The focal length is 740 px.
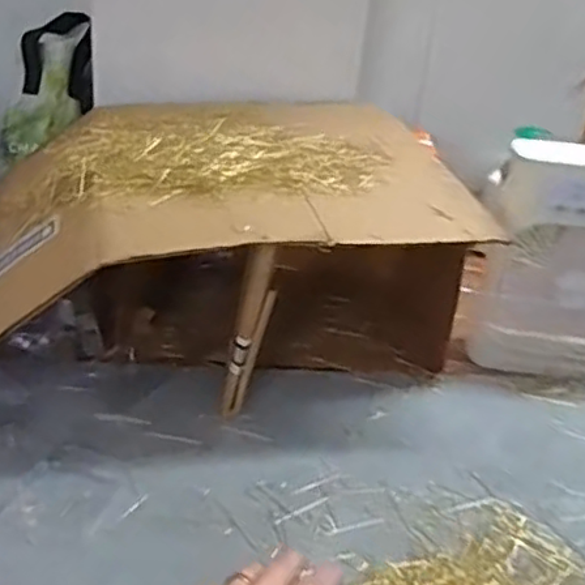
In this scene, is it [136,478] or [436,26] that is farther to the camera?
[436,26]

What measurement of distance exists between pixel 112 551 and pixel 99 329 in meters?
0.297

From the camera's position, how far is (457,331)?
95.5 centimetres

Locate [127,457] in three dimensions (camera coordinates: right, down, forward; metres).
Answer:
(-0.151, 0.150, 0.675)

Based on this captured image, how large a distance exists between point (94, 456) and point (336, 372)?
28.0 cm

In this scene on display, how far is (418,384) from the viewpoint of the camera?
0.820 meters

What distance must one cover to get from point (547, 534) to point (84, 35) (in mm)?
781

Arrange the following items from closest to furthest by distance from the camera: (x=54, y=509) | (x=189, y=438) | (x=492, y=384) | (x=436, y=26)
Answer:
1. (x=54, y=509)
2. (x=189, y=438)
3. (x=492, y=384)
4. (x=436, y=26)

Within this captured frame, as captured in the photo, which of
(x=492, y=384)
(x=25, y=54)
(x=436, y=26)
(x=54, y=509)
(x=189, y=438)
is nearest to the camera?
(x=54, y=509)

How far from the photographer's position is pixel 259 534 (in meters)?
0.624

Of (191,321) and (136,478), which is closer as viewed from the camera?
(136,478)

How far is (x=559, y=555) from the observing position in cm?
63.7

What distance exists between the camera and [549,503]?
689 mm

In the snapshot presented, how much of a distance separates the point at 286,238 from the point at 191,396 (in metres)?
0.218

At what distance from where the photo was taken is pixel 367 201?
728 mm

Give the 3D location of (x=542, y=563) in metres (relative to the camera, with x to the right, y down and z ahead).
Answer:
(0.196, 0.214, 0.622)

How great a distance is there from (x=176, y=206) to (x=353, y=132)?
0.909ft

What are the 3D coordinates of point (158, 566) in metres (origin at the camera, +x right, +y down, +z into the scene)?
(-0.107, 0.216, 0.591)

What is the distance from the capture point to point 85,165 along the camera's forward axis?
2.405 feet

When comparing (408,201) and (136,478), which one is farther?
(408,201)

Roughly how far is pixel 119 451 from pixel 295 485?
164 millimetres

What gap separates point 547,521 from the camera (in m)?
0.672

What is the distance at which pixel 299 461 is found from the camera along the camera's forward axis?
2.284ft
